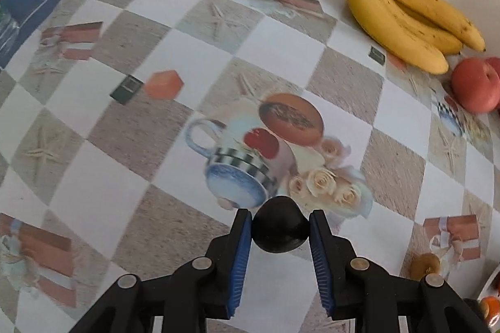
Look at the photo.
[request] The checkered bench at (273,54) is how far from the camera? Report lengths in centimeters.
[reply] I'd say 20.8 cm.
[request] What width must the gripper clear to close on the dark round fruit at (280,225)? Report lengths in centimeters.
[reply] Just about 2.7 cm.
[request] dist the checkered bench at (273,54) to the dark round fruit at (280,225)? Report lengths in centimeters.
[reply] approx 15.3 cm
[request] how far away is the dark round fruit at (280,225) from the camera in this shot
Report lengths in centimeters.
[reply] 11.0 cm or so.
